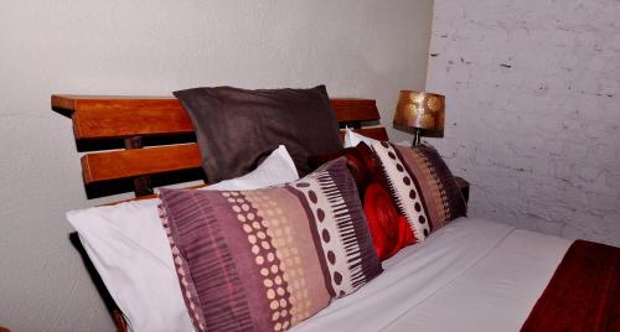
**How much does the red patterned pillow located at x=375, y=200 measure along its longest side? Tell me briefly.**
I make the red patterned pillow located at x=375, y=200 about 0.43 metres.

